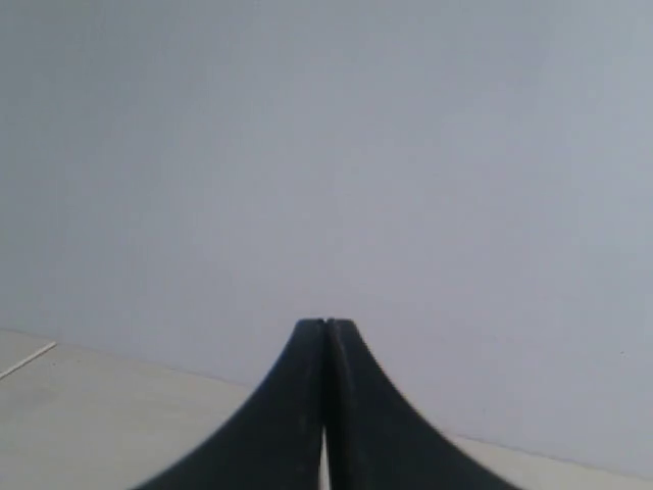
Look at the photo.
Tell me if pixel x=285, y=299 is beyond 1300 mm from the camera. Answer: no
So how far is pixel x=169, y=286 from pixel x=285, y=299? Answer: 151 mm
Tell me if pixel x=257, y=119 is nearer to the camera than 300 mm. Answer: no
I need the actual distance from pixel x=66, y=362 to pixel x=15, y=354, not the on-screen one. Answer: 63 mm
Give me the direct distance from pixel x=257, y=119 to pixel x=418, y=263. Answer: 256 mm
